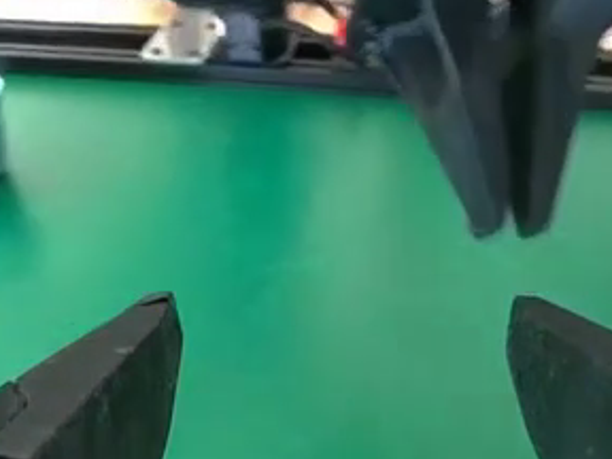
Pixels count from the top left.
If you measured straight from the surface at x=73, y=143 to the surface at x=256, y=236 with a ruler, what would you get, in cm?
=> Close to 16.8 cm.
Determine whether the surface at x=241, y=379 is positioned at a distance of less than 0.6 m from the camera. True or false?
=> true
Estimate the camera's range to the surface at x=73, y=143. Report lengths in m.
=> It's about 0.477 m away.
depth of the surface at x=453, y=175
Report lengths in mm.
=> About 181 mm from the camera.
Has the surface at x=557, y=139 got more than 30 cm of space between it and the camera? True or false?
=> false
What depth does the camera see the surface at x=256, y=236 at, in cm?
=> Somewhere near 39.9 cm.
